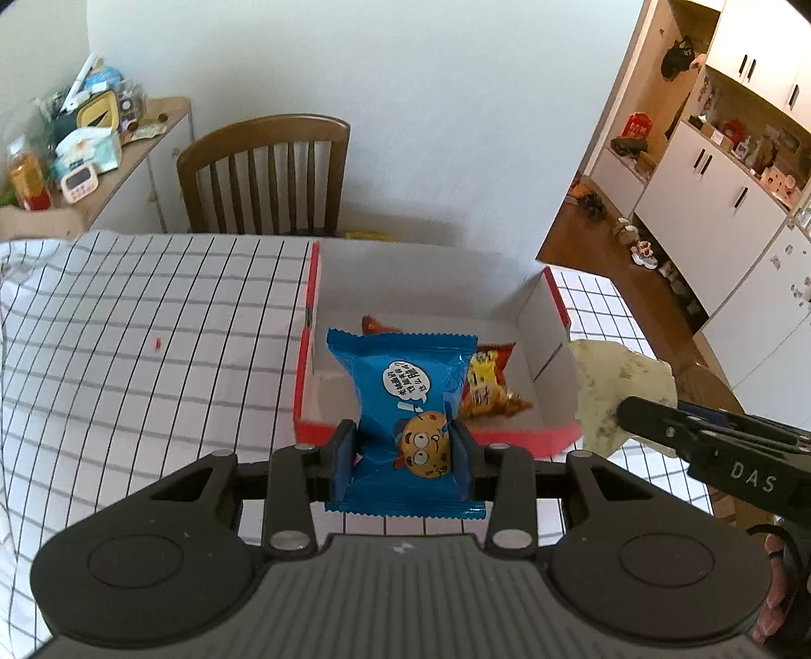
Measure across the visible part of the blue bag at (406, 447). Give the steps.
Actual size ≈ 7.1 cm
Edge pixels: (406, 334), (406, 515)
Size in the image = 515 − 334 = 181 px
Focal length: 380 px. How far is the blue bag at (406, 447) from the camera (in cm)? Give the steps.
Distance from the camera = focal length × actual size ÷ size in the image = 380 × 7.1 ÷ 181 = 14.9 cm
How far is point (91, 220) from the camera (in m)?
0.485
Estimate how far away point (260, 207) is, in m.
0.948
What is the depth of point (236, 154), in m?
0.807
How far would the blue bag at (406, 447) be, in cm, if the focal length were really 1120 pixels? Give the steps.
Distance from the camera = focal length × actual size ÷ size in the image = 1120 × 7.1 ÷ 181 = 43.9 cm
